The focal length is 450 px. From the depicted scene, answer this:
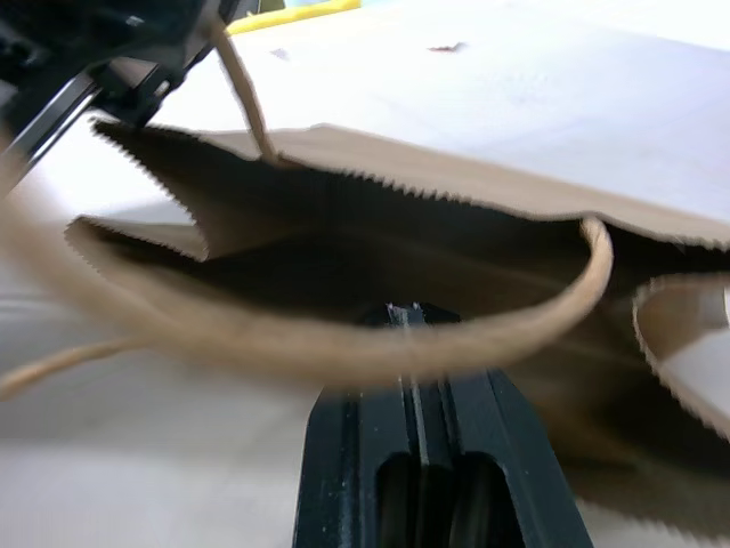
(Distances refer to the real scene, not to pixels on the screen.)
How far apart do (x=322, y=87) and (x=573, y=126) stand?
24.9cm

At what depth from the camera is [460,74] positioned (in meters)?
0.471

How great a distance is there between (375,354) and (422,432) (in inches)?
0.69

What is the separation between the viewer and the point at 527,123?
1.204ft

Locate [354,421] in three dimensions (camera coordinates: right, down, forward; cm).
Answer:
(-0.1, 2.1, 6.5)

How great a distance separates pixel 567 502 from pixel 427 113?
383 millimetres

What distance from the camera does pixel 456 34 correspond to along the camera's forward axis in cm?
59.5

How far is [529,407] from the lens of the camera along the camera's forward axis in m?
0.067

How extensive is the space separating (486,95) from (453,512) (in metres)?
0.425

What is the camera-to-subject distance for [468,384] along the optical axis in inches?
2.72

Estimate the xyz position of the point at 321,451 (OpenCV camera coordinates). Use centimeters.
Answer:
(-0.5, 2.4, 6.1)

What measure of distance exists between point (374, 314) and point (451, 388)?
34mm

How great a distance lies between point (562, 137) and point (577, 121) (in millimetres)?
37

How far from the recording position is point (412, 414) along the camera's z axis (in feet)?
0.215

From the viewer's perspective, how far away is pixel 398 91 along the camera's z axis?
1.451 feet

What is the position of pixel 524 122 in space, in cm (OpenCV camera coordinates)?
(13.6, -12.4, 36.7)

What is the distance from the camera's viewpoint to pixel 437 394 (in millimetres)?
68

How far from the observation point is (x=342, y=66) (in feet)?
1.694
